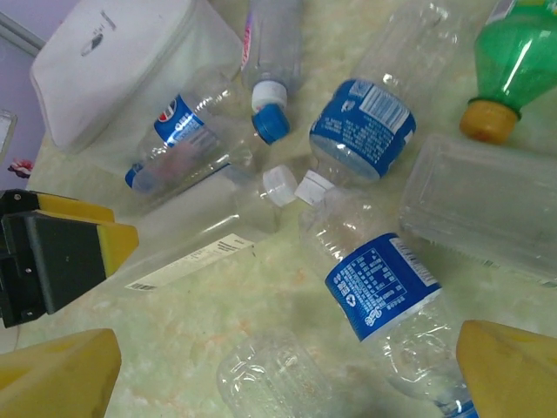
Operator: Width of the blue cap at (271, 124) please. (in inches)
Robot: Around 1.1in, I'd say.
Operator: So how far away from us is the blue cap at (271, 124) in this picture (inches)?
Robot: Approximately 11.3in.
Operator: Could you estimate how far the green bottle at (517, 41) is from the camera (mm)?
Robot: It's about 196mm away.
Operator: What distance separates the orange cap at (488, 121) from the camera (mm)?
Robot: About 206mm from the camera.
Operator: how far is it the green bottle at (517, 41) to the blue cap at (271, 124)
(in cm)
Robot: Just about 17.4cm.
